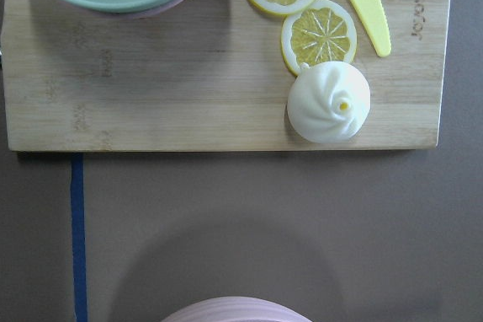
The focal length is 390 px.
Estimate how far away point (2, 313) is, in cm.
30.7
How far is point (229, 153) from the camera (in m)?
0.30
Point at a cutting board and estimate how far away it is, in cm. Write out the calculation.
Location: (193, 77)
Opposite edges: (3, 59), (443, 59)
Span in pixels = 443 − 3 = 440 px
Physical span ≈ 33.0 cm
Distance from the camera = focal length × physical span / span in pixels = 390 × 33.0 / 440 = 29.2 cm
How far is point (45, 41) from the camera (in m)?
0.27
